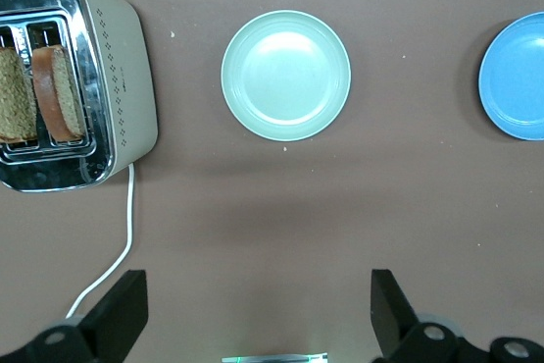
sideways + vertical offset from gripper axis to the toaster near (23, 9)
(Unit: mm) It's 276 millimetres to the left and 175 millimetres up in the gripper's frame.
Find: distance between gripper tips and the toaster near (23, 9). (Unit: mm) The toaster near (23, 9) is 419 millimetres away.
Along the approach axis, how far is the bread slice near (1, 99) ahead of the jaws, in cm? Close to 25.7 centimetres.
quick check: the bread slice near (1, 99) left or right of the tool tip The bread slice near (1, 99)? left.
